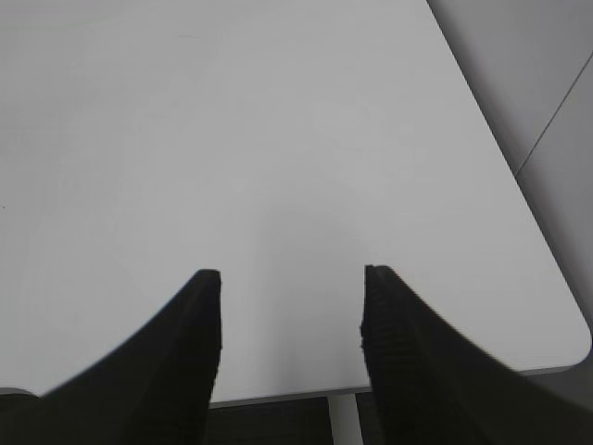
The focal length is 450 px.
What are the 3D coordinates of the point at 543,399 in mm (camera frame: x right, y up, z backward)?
(35, -28, -65)

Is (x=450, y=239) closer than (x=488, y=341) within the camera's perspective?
No

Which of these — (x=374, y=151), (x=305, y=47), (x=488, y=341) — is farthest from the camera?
(x=305, y=47)

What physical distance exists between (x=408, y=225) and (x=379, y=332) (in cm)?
33.6

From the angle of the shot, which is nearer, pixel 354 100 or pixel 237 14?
pixel 354 100

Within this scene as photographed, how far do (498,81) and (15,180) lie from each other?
20.49 inches

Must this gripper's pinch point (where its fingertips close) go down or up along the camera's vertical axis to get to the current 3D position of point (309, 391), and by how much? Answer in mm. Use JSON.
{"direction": "down", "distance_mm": 115}

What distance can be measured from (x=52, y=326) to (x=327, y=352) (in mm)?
222

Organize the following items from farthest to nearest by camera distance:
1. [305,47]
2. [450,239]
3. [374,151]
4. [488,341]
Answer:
[305,47] > [374,151] > [450,239] > [488,341]

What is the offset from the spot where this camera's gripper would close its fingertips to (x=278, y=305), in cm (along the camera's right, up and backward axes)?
(-1.6, -5.9, -26.2)

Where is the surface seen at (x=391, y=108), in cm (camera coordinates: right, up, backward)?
(10.7, 11.1, -52.2)

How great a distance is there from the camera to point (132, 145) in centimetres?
48.2

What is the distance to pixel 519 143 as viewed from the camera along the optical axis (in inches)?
19.18

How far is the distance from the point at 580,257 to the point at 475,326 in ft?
0.417

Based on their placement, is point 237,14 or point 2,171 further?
point 237,14

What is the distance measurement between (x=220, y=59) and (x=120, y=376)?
1.773ft

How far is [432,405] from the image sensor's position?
0.069 metres

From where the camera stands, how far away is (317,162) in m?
0.474

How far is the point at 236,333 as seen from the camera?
1.213 ft

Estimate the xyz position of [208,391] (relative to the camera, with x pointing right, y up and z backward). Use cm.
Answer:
(-2.1, -4.3, -10.5)

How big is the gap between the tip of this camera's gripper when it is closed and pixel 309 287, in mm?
276

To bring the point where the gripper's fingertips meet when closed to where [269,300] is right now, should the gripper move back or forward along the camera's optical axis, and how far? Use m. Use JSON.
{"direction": "forward", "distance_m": 0.265}

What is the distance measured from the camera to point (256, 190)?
17.81 inches

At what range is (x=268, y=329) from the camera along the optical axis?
372mm

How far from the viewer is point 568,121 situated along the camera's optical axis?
0.413 metres

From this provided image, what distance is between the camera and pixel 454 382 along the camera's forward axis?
70 mm

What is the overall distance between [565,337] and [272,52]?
0.442 meters
